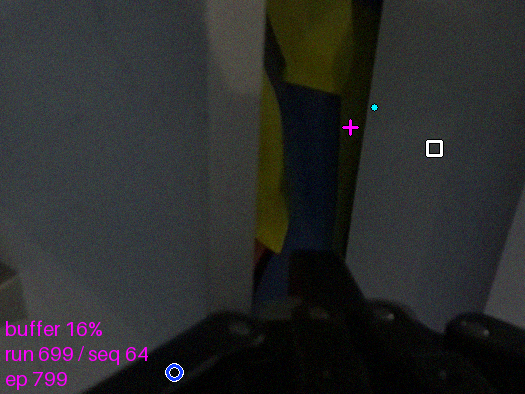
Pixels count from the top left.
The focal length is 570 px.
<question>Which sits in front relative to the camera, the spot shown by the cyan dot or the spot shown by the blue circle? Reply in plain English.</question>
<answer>the spot shown by the blue circle</answer>
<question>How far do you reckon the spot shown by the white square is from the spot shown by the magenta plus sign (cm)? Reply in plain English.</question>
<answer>About 3.1 cm, straight-line.</answer>
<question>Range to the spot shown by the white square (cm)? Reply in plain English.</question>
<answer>About 20.0 cm from the camera.</answer>
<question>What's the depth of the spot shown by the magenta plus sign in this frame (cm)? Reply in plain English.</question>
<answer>It's roughly 21.6 cm from the lens.</answer>
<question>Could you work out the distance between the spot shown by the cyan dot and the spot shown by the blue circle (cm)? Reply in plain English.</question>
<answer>About 13.4 cm apart.</answer>
